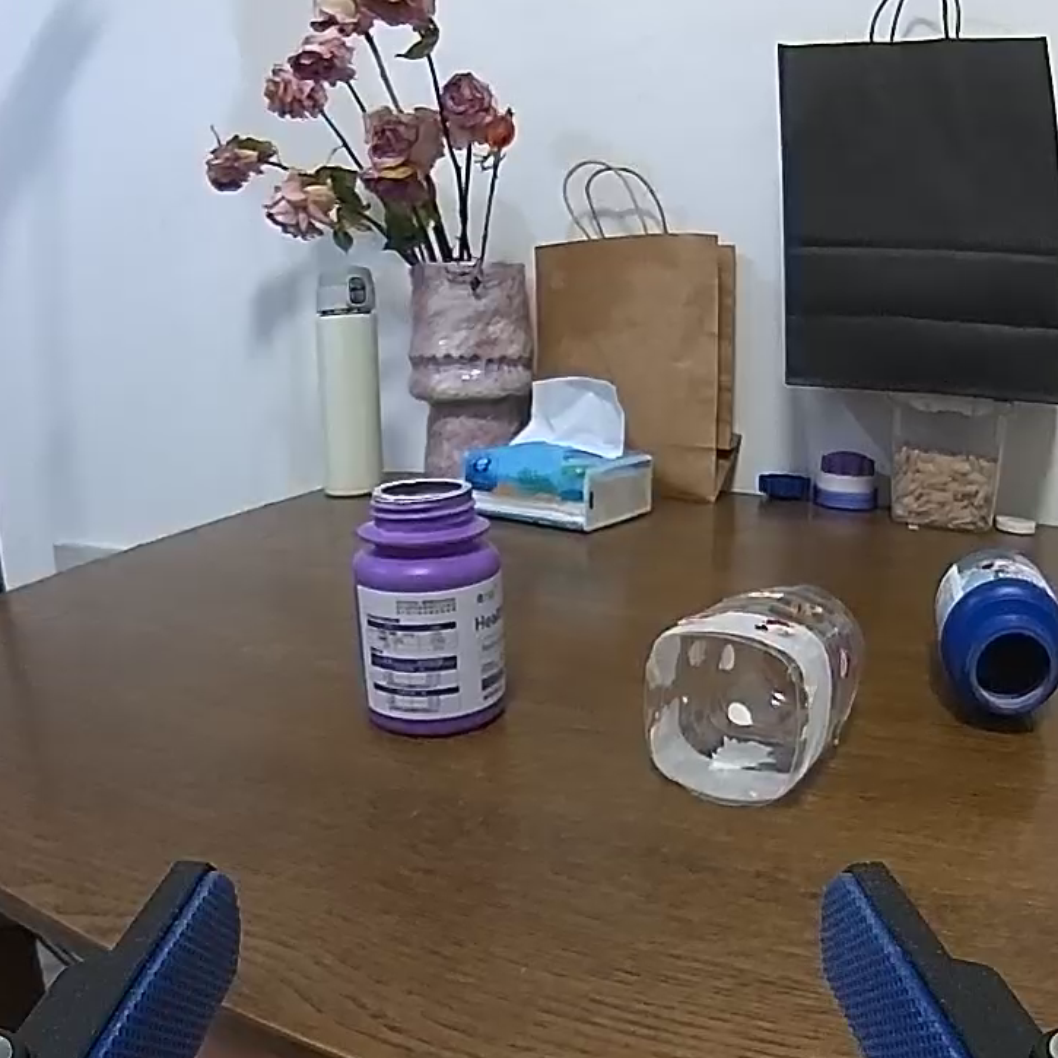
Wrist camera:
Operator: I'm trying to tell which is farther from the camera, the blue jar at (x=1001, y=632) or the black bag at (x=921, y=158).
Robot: The black bag is the more distant one.
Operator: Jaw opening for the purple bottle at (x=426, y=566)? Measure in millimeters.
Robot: My estimate is 58 mm.
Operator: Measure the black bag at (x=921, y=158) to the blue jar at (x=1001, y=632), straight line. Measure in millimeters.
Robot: ~508 mm
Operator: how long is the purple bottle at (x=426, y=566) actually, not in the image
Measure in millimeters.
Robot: It comes to about 104 mm.
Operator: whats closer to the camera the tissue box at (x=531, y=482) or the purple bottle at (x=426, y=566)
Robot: The purple bottle, it seems.
